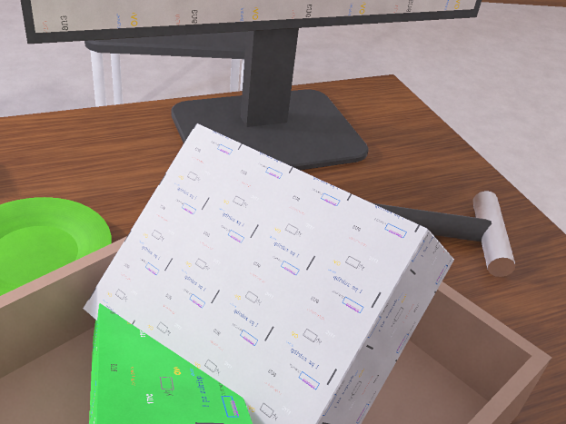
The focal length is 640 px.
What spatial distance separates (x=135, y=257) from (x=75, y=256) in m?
0.145

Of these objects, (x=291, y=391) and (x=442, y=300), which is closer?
(x=291, y=391)

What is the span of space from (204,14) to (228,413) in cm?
44.5

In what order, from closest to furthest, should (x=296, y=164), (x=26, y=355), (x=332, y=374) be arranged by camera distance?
(x=332, y=374)
(x=26, y=355)
(x=296, y=164)

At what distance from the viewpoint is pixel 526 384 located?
45.0 cm

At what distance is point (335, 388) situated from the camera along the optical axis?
0.370 metres

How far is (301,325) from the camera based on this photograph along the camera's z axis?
395 millimetres

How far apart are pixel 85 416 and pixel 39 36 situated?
0.371 meters

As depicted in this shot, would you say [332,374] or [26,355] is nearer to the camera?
[332,374]

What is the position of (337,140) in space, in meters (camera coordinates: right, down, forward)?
(0.068, -0.090, 0.795)

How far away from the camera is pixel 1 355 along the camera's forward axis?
18.90 inches

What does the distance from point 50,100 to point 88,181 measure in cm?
164.6

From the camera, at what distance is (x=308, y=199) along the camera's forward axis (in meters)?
0.426

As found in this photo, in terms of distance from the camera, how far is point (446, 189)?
0.755 m

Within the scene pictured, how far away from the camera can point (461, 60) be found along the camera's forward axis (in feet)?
9.162

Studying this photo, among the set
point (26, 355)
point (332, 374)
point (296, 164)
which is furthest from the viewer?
point (296, 164)

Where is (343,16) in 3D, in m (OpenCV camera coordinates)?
(0.070, -0.226, 0.736)

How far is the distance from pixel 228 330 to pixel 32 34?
385mm

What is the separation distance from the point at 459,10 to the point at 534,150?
64.03 inches

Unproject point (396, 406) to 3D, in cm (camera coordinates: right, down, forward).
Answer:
(9.1, 15.6, 51.0)

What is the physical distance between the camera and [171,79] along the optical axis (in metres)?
2.393

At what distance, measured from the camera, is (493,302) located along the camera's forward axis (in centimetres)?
61.6
